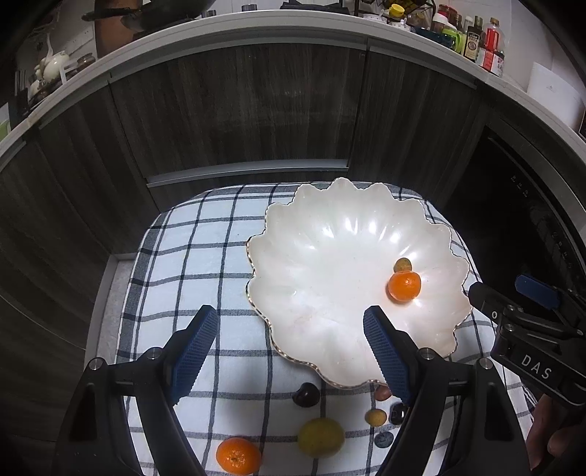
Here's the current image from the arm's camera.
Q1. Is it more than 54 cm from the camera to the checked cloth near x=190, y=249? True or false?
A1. False

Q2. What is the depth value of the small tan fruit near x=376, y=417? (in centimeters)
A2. 17.9 cm

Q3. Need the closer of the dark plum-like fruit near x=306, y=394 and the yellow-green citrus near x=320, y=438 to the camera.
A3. The yellow-green citrus

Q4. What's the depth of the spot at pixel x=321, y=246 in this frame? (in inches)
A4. 13.0 in

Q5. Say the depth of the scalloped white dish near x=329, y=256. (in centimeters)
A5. 32.0 cm

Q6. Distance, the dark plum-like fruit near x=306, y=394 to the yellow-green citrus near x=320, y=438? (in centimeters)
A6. 5.2 cm

